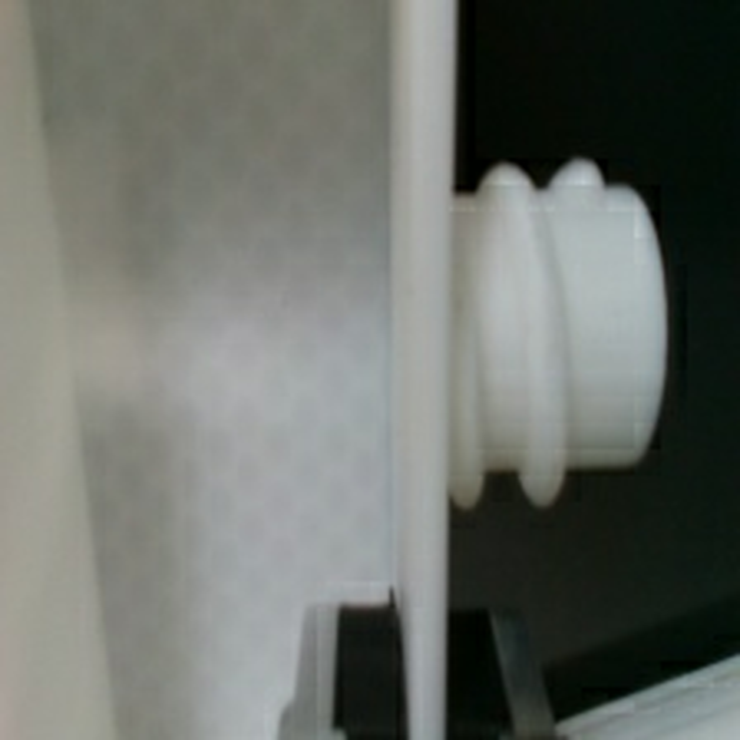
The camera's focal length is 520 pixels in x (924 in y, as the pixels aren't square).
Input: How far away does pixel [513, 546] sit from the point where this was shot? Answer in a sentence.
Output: It's roughly 14.9 centimetres from the lens.
